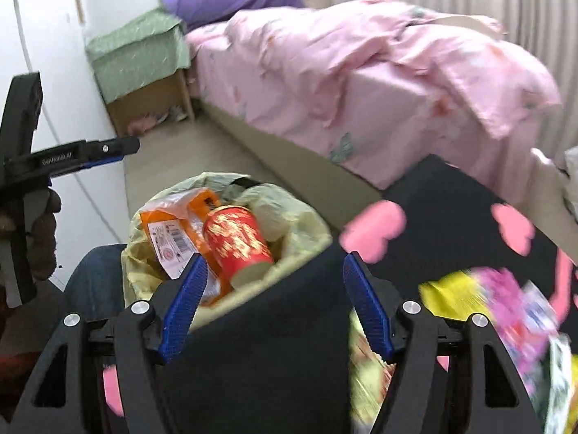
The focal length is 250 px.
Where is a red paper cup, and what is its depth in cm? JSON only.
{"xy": [232, 233], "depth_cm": 26.9}
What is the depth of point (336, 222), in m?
0.819
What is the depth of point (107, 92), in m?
1.262
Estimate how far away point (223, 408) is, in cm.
13.2
